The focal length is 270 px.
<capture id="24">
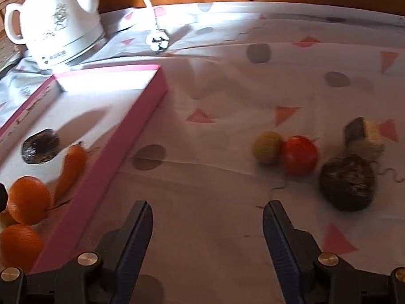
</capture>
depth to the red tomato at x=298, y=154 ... 191 millimetres
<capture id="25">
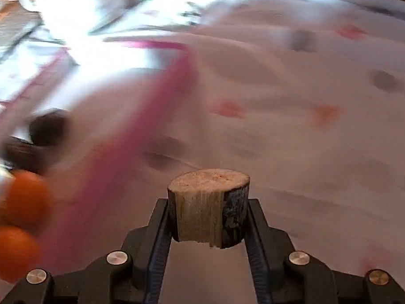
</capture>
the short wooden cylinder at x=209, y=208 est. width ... 31 millimetres
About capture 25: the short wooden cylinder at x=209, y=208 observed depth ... 98 millimetres
